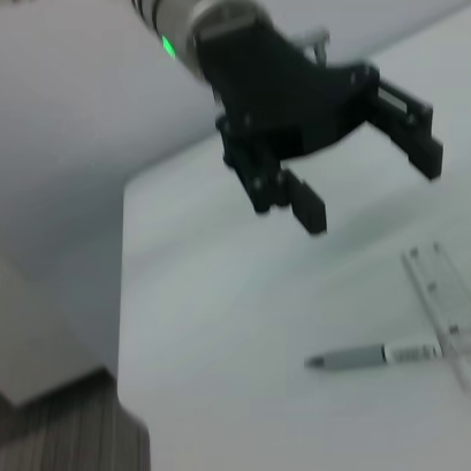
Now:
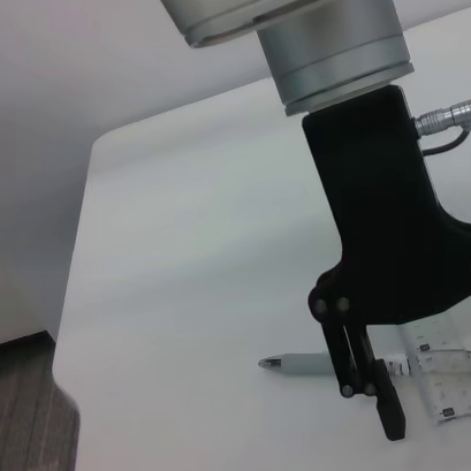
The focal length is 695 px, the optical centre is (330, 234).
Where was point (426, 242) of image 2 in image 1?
moved
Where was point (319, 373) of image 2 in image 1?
[362, 365]
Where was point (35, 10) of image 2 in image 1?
[58, 69]
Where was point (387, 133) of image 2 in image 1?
moved
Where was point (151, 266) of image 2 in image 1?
[196, 289]
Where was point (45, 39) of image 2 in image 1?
[71, 94]
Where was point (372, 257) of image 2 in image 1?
moved
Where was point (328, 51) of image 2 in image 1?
moved
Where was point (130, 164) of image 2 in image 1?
[163, 198]
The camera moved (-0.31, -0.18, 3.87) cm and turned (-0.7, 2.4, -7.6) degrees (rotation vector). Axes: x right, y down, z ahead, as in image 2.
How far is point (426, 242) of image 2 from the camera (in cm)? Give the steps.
In image 1: it moved, so can't triangulate
Estimated depth ~ 25.7 cm
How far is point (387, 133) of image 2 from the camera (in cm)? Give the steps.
In image 1: it moved, so can't triangulate
Estimated depth ~ 24.6 cm
